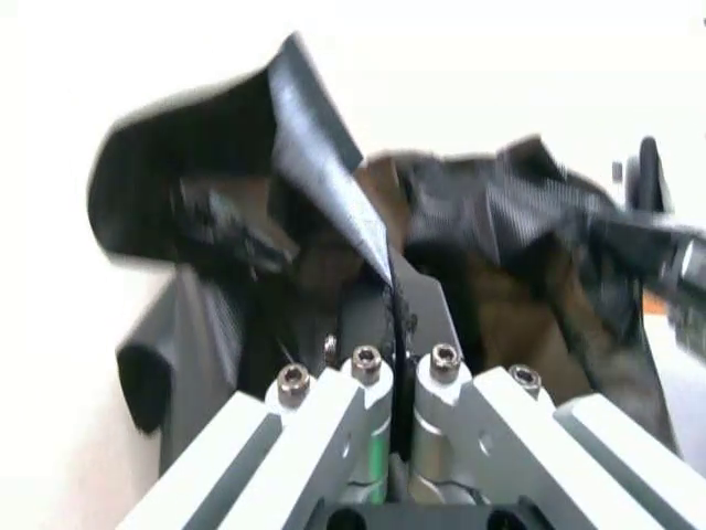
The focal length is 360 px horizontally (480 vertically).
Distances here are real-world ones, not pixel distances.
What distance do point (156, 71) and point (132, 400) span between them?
26.9 centimetres

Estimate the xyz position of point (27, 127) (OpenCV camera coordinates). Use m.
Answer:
(-0.301, -0.097, 0.325)

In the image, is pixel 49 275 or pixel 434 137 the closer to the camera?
pixel 49 275

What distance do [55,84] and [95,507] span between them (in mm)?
317

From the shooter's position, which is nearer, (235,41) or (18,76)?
(18,76)

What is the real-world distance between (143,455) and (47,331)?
0.14m

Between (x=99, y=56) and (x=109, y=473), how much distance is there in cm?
32.3

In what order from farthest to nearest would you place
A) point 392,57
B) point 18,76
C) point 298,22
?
point 392,57 > point 298,22 > point 18,76

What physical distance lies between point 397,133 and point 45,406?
56.9 cm

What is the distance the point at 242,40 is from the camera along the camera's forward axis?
1.501ft

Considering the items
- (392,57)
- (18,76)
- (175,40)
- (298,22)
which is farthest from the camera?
(392,57)

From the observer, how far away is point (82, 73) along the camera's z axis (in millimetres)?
350

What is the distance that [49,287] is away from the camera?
1.103 feet

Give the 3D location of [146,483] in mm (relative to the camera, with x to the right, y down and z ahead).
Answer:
(-230, 179, 393)

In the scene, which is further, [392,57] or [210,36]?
[392,57]

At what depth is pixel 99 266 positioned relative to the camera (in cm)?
36.3

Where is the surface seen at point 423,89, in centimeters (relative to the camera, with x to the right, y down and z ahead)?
(13.7, -26.0, 69.8)

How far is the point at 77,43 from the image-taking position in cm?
34.7

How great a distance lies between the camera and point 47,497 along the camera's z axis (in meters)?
0.34

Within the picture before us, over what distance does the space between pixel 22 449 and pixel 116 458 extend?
77 millimetres

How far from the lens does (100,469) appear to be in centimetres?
36.5

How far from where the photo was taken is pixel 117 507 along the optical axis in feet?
1.23

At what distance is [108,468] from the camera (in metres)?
0.37
